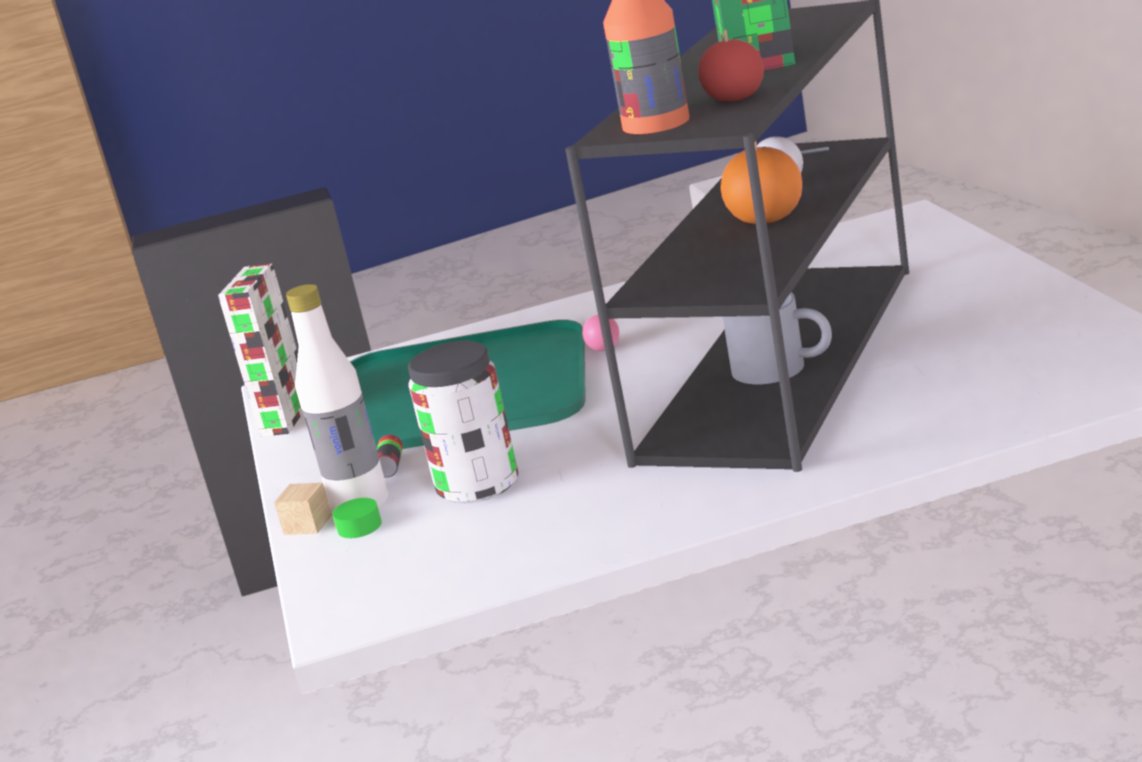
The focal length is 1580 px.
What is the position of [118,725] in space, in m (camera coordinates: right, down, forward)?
(-0.852, 0.649, 2.974)

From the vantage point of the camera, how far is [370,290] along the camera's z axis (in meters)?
5.00

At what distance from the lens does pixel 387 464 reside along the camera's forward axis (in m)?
1.63

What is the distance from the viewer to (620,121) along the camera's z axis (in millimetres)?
1478

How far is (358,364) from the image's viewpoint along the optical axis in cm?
193.4

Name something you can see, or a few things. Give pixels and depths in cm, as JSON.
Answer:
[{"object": "box", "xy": [263, 347], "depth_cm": 174.6}, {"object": "cube", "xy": [302, 509], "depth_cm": 154.3}]

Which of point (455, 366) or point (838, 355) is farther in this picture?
point (838, 355)

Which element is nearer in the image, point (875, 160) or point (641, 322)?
point (875, 160)

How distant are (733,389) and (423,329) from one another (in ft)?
9.85

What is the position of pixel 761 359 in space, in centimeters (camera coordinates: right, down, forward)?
(19.7, -2.3, 163.5)

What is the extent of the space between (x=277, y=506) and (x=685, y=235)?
0.50 metres

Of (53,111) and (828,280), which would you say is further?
(53,111)

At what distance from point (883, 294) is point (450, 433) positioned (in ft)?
1.88

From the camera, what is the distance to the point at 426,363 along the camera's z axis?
1521mm

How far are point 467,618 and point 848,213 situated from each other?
3.64 metres

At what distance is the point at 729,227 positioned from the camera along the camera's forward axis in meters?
1.63

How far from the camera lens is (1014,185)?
4634 mm

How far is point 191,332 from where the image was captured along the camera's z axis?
310.8 cm
